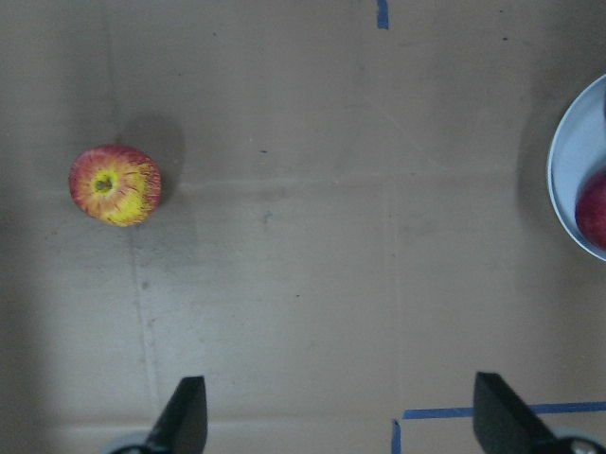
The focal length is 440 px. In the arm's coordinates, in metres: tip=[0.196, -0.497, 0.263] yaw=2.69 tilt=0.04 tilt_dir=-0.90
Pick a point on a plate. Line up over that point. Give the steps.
Plate: pixel (578, 150)
Going straight down, the gripper lands at: (327, 266)
Offset right in the picture ~ 0.229 m
Offset up in the picture ~ 0.105 m
Picture right, in the arm's axes = (cos(yaw), sin(yaw)) = (cos(2.69), sin(2.69)) = (-0.900, 0.436)
Picture up, in the arm's axes = (-sin(yaw), cos(yaw)) = (-0.436, -0.900)
Move = offset right * picture right + offset up * picture up = 0.229 * (-0.900, 0.436) + 0.105 * (-0.436, -0.900) = (-0.252, 0.005) m
New position = tip + move = (0.196, -0.497) + (-0.252, 0.005) = (-0.056, -0.492) m
Distance to move = sqrt((-0.252)**2 + 0.005**2) = 0.252 m
Lined up before moving (within 0.02 m)? 0.252 >= 0.02, so no
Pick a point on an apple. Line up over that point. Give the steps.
Apple: pixel (115, 179)
Going straight down, the gripper lands at: (327, 266)
Offset right in the picture ~ -0.171 m
Offset up in the picture ~ 0.085 m
Picture right, in the arm's axes = (cos(yaw), sin(yaw)) = (cos(2.69), sin(2.69)) = (-0.900, 0.436)
Picture up, in the arm's axes = (-sin(yaw), cos(yaw)) = (-0.436, -0.900)
Move = offset right * picture right + offset up * picture up = -0.171 * (-0.900, 0.436) + 0.085 * (-0.436, -0.900) = (0.117, -0.151) m
New position = tip + move = (0.196, -0.497) + (0.117, -0.151) = (0.313, -0.648) m
Distance to move = sqrt(0.117**2 + (-0.151)**2) = 0.191 m
Lined up before moving (within 0.02 m)? 0.191 >= 0.02, so no
